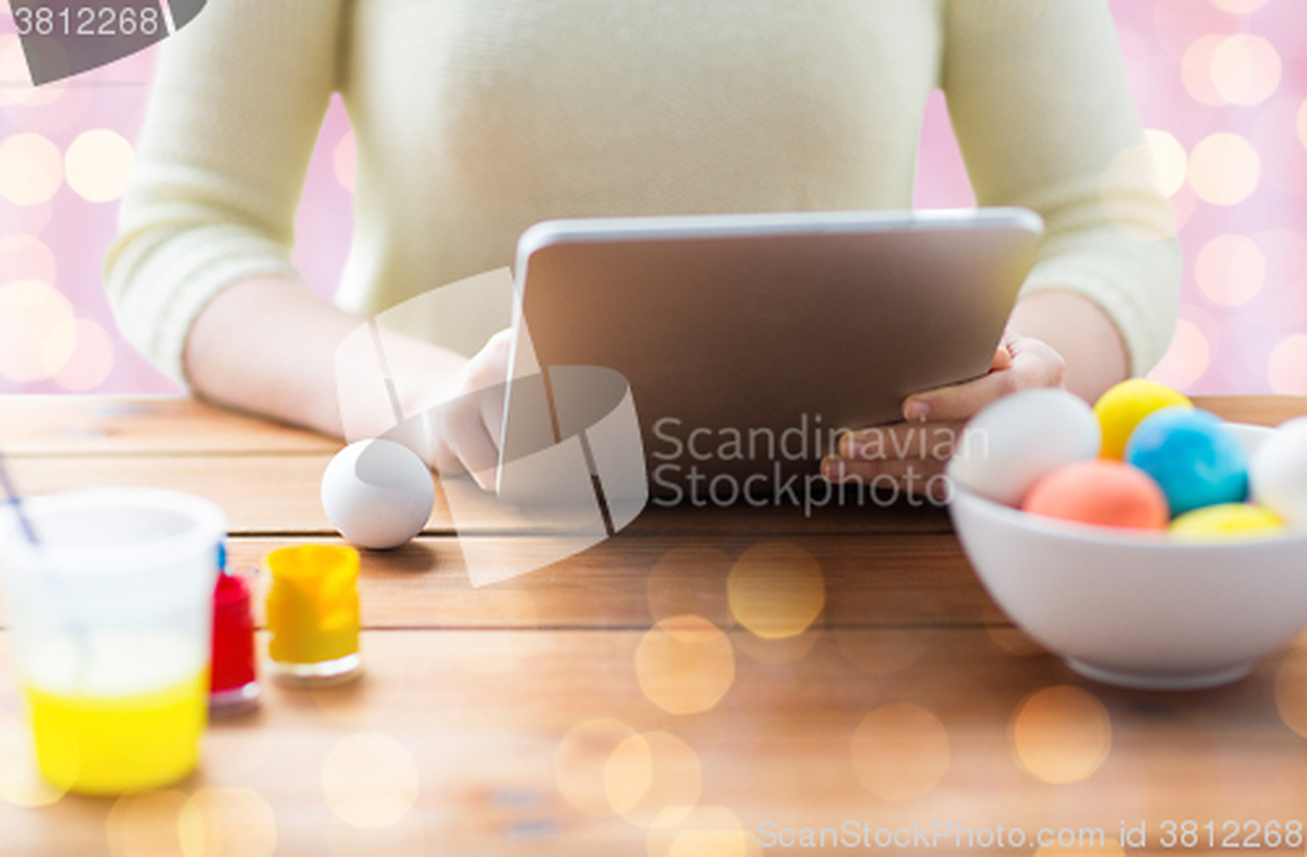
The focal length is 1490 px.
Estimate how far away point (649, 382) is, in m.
0.67
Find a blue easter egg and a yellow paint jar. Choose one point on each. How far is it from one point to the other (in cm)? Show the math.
Blue easter egg: pixel (1190, 458), depth ~ 53.3 cm
Yellow paint jar: pixel (312, 615), depth ~ 54.1 cm
Gap across the image ~ 32.0 cm
Depth gap = 54.1 - 53.3 = 0.8 cm
Straight-line distance = sqrt(gap across the image**2 + depth gap**2) = sqrt(32.0**2 + 0.8**2) = 32.0 cm
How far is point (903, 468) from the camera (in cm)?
74.9
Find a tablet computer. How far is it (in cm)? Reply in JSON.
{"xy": [751, 330], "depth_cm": 63.8}
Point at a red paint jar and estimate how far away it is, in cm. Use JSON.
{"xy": [233, 649], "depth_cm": 51.6}
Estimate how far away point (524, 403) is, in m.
0.67
